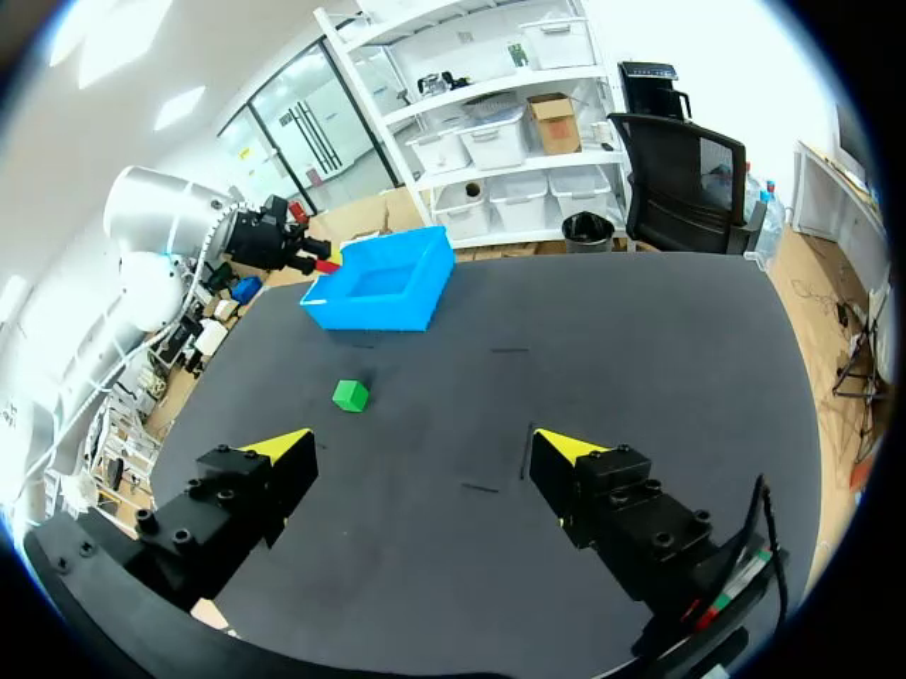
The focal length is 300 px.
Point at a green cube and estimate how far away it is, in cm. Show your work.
Location: (351, 396)
Endpoints: (331, 396), (370, 396)
Size in pixels = 370 - 331 = 39 px
Actual size ≈ 4.9 cm
Distance from the camera = focal length · actual size / size in pixels = 300 · 4.9 / 39 = 37.7 cm
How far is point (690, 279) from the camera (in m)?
0.293
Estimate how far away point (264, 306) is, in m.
0.717
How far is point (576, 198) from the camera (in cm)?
122.4
